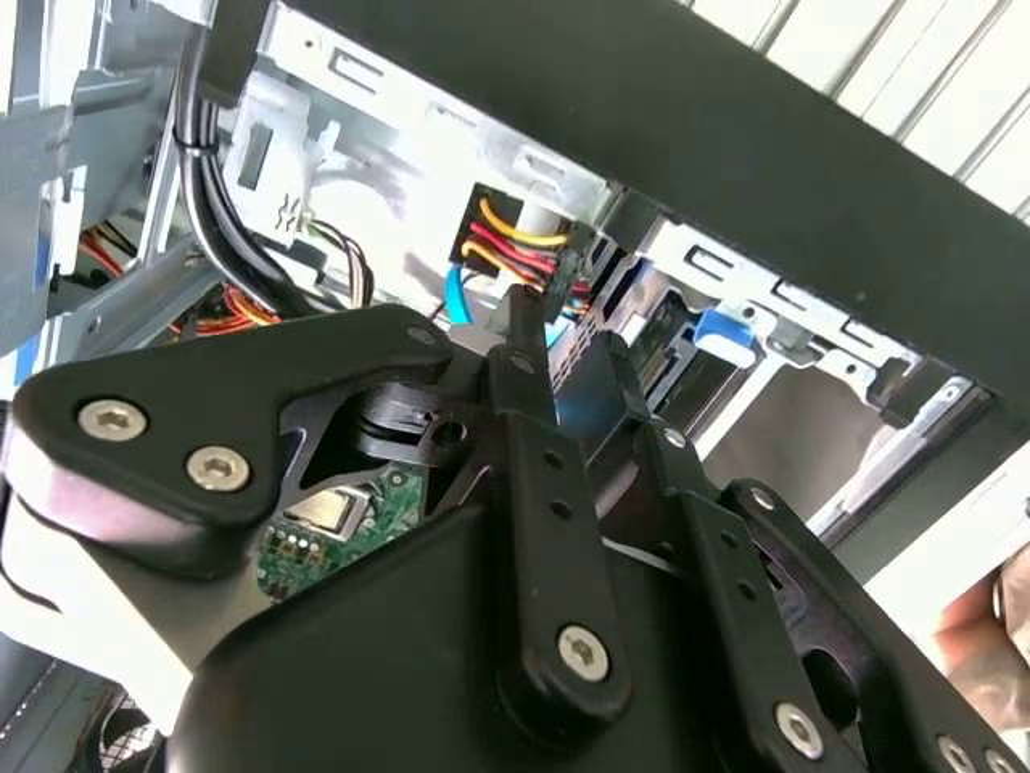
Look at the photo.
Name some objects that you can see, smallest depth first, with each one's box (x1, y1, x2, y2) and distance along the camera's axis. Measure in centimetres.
1. yellow and red wire: [460, 198, 591, 314]; 15.9 cm
2. blue plastic latch: [692, 309, 756, 369]; 17.0 cm
3. black cable bundle: [174, 31, 338, 319]; 20.6 cm
4. yellow and red wire: [79, 230, 278, 337]; 26.3 cm

